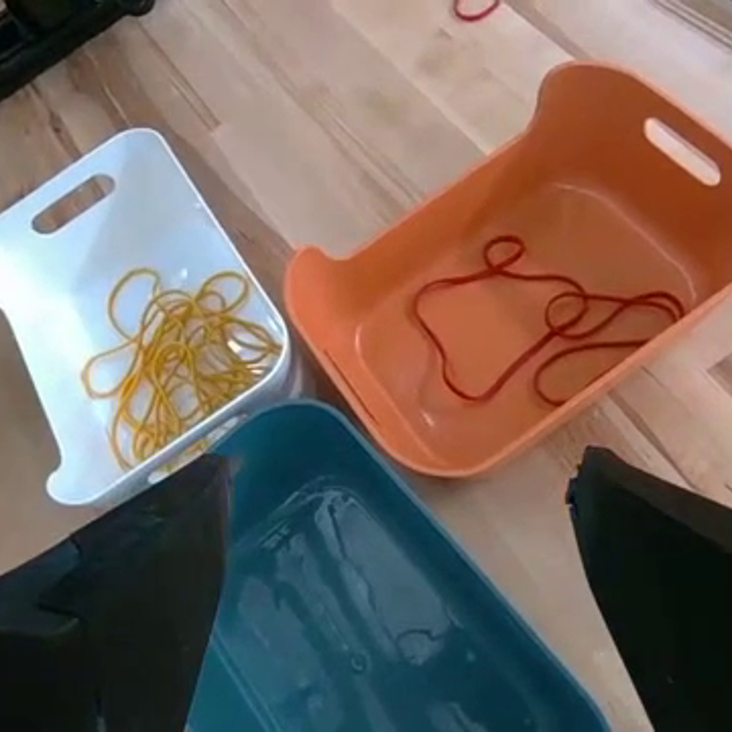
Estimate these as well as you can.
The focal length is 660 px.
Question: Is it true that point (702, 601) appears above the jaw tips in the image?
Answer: No.

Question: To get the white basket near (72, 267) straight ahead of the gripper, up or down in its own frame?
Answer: Down.

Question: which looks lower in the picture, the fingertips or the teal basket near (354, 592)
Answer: The teal basket near (354, 592).

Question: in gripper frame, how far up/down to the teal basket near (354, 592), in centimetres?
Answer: Down by 17.0 cm.

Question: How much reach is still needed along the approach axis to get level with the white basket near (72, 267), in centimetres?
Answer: 33.4 cm.

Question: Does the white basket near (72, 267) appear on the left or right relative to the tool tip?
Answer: Left.

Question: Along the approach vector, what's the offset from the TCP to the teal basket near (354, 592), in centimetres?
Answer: 17.8 cm.

